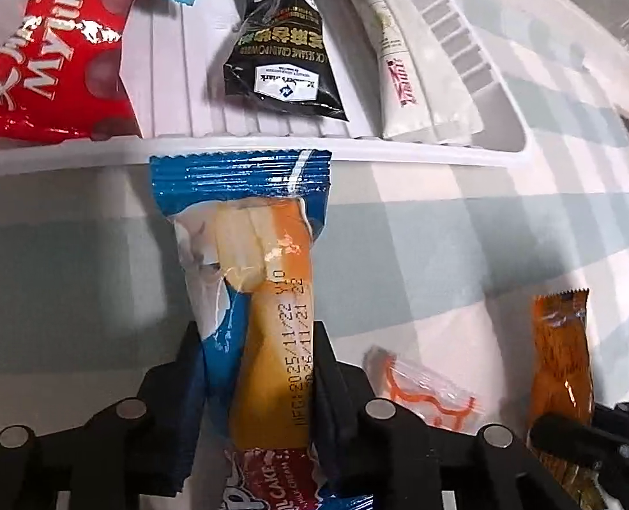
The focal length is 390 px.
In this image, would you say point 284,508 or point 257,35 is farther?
point 257,35

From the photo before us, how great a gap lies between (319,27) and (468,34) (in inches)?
5.53

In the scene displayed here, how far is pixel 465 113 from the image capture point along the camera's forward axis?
0.680ft

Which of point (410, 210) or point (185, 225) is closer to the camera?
point (185, 225)

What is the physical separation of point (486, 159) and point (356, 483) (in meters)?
0.18

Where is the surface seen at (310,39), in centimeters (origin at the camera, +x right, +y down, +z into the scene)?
(0.1, -10.4, 17.3)

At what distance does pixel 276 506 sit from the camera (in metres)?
0.10

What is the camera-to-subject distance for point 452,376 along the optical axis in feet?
0.61

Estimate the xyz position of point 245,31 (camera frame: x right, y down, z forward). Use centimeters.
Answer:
(-3.2, -11.4, 17.6)

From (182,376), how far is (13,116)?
0.364 ft

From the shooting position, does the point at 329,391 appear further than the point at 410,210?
No

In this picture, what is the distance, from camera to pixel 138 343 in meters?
0.13

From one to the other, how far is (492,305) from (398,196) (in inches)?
3.28

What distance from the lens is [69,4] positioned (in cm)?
9.5

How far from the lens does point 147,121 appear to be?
16.2cm

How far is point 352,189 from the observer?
0.19m

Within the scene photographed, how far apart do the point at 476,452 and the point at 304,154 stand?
0.09m

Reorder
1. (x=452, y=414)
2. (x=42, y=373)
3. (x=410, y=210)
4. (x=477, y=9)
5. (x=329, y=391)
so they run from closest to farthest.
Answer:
1. (x=329, y=391)
2. (x=42, y=373)
3. (x=452, y=414)
4. (x=410, y=210)
5. (x=477, y=9)

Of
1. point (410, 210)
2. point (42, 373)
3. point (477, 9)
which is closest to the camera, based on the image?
point (42, 373)

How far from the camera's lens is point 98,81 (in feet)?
0.37

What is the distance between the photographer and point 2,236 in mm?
122

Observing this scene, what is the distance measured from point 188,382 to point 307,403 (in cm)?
3.1

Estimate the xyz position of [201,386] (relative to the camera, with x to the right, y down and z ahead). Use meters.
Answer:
(-0.028, 0.034, 0.095)
